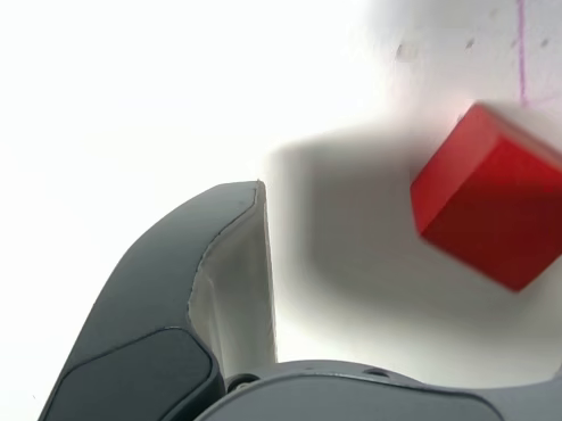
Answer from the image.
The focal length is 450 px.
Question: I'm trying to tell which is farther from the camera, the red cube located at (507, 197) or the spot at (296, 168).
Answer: The spot at (296, 168).

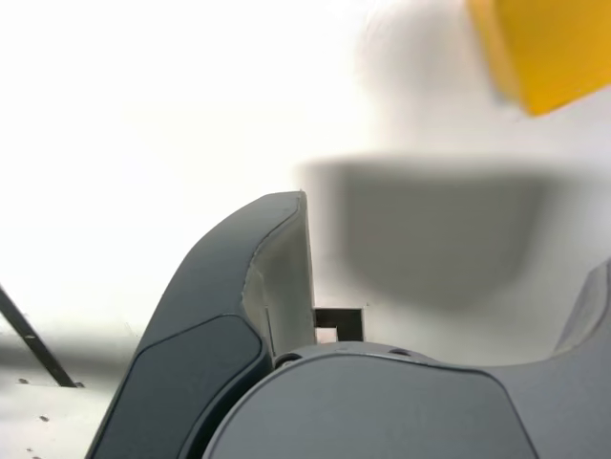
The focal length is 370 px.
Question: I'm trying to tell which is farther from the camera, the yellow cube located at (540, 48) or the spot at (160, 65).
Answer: The spot at (160, 65).

